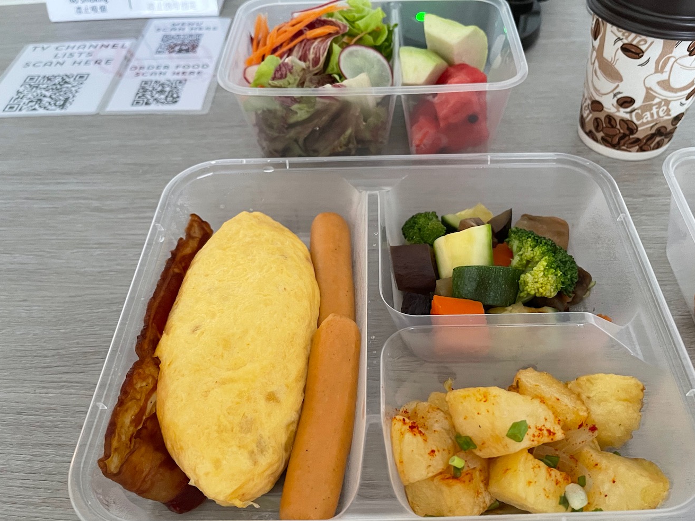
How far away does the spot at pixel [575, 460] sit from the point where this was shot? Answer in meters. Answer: 0.247
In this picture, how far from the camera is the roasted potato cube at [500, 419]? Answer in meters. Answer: 0.236
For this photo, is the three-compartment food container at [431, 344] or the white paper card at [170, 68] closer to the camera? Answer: three-compartment food container
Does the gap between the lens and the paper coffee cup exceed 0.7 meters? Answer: nope
